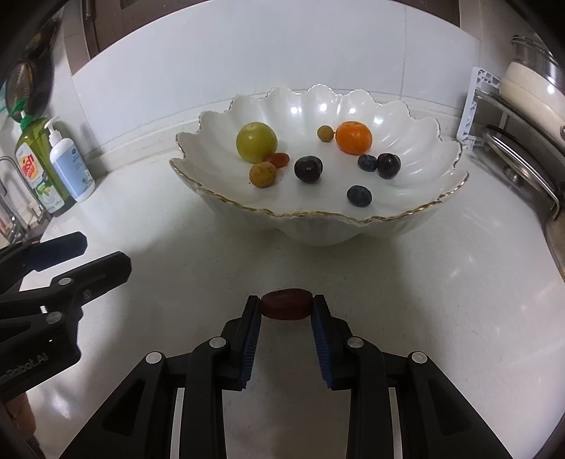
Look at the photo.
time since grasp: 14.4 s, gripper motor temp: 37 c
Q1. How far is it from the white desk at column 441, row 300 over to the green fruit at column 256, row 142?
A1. Around 9.0 inches, point to point.

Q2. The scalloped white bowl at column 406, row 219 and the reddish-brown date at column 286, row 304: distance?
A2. Estimated: 3.2 inches.

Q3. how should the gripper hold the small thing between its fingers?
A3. keep a light, steady grip so it doesn't get squashed or slip out.

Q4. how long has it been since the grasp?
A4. 14.4 s

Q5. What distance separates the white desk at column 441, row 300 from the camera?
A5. I'd say 5.1 inches.

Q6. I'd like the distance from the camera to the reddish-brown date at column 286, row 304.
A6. 4.6 inches or so.

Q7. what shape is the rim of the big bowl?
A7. wavy and scalloped

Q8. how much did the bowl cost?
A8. can't tell from the photo

